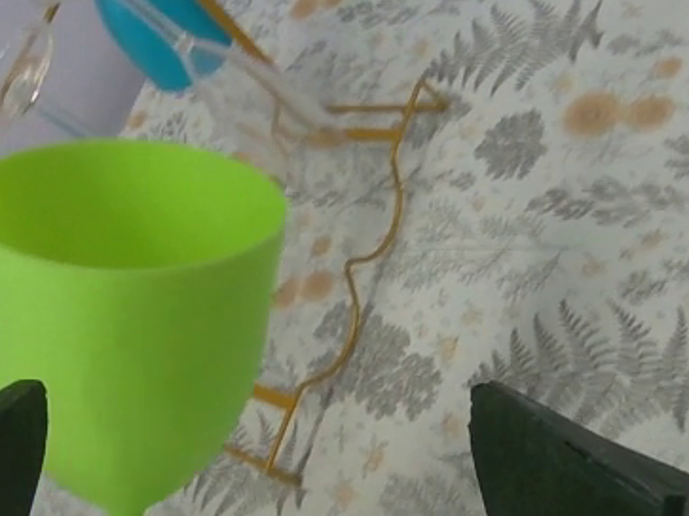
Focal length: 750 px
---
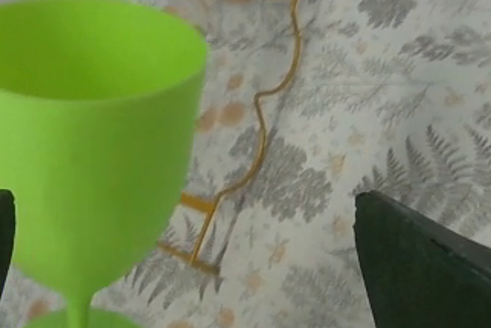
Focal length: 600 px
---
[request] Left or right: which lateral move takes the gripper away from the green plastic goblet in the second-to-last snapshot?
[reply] right
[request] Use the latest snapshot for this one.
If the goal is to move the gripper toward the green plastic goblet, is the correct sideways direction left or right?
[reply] left
